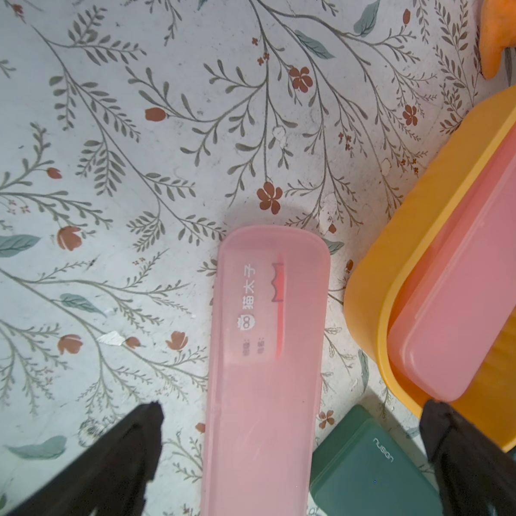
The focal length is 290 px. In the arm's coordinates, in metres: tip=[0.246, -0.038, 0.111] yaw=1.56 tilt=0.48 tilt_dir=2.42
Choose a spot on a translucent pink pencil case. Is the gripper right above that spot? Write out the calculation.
Translucent pink pencil case: at (264, 357)
Where the gripper would land: (254, 327)
Error right in the picture ≈ 0.006 m
Error up in the picture ≈ -0.019 m
Picture right, in the arm's axes = (cos(yaw), sin(yaw)) = (cos(1.56), sin(1.56)) = (0.011, 1.000)
Picture up, in the arm's axes = (-sin(yaw), cos(yaw)) = (-1.000, 0.011)
Move = error right · picture right + error up · picture up = 0.006 · (0.011, 1.000) + (-0.019) · (-1.000, 0.011) = (0.019, 0.006) m
Target = tip + move = (0.246, -0.038) + (0.019, 0.006) = (0.265, -0.032) m
Length of the move = √(0.019² + 0.006²) = 0.01992 m
Lined up (within 0.02 m)? 0.01992 < 0.02, so yes
